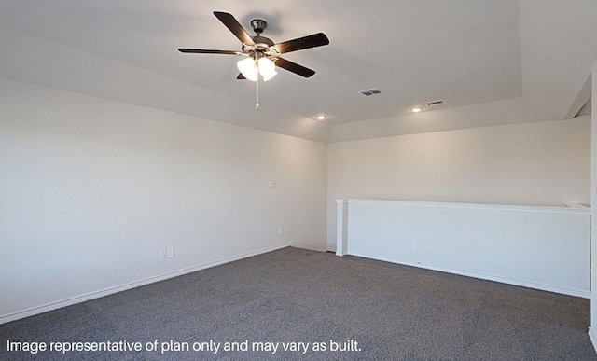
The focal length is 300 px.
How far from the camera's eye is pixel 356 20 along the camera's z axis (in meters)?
2.29

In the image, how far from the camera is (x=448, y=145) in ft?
17.2

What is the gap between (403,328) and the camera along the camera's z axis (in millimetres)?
2602

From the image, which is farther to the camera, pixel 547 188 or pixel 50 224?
pixel 547 188

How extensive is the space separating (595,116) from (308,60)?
94.6 inches

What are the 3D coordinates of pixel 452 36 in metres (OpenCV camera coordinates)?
(1.28, -1.19, 2.50)

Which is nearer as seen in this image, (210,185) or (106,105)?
(106,105)

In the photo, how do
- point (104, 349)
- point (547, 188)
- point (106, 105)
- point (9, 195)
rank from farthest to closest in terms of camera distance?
point (547, 188), point (106, 105), point (9, 195), point (104, 349)

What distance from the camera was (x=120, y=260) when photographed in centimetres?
352

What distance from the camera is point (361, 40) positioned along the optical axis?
259 centimetres

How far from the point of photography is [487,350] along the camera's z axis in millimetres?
2281

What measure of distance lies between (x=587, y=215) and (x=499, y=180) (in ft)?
4.68

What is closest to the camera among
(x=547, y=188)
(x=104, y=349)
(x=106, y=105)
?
(x=104, y=349)

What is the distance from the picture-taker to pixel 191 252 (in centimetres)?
425

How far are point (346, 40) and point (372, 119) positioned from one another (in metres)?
3.09

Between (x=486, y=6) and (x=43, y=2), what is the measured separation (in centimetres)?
303

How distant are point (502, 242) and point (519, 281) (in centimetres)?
50

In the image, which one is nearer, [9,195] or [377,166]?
[9,195]

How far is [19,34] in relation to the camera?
2457 millimetres

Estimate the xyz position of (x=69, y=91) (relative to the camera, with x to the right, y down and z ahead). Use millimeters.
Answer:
(-2372, -918, 3117)

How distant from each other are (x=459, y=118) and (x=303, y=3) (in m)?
3.74

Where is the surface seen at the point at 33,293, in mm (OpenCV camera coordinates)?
(-2548, 1084, 2889)

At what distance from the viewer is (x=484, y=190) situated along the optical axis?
4914mm
